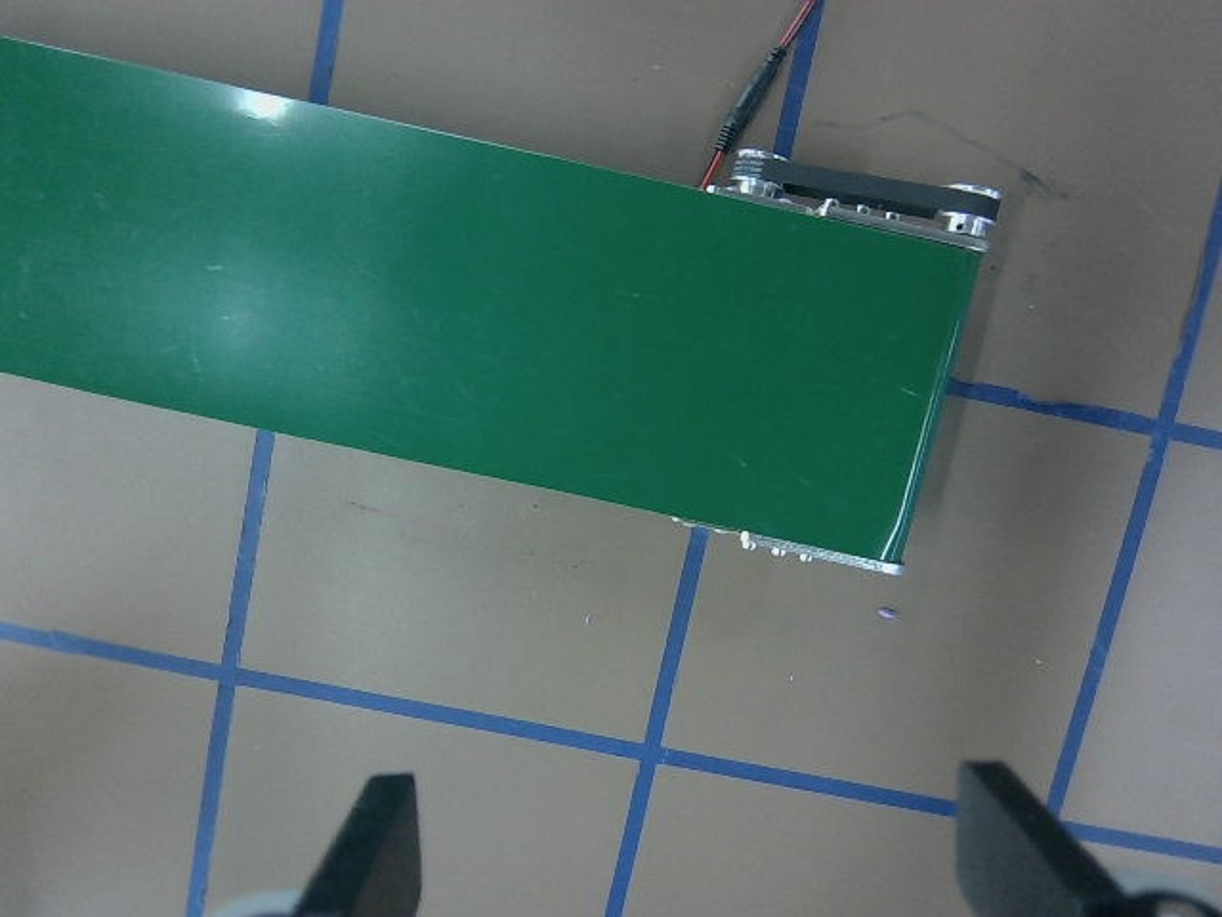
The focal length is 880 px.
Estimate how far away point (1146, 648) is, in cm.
50.1
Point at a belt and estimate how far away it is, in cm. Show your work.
Position in the image: (478, 306)
Opposite edges: (444, 466), (495, 145)
Size in pixels = √((495 − 444)² + (466 − 145)²) = 325 px
Real size ≈ 14.6 cm
Depth = focal length × real size / size in pixels = 880 × 14.6 / 325 = 39.5 cm
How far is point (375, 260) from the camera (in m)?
0.401
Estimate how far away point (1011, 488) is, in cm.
48.7
